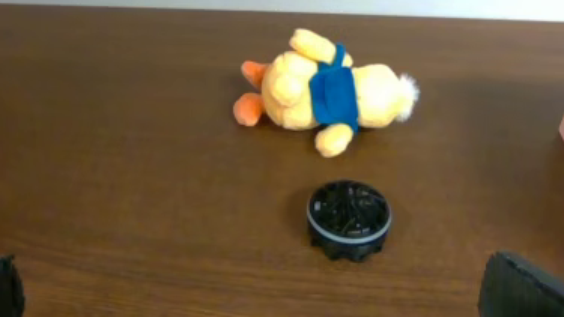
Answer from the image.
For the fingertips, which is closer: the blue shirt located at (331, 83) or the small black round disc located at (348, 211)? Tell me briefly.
The small black round disc, it's closer.

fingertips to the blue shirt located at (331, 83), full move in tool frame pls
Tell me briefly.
It's 0.058 m right, 0.074 m down and 0.274 m forward.

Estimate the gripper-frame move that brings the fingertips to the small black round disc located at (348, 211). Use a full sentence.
The gripper should go 0.058 m right, 0.119 m down and 0.176 m forward.

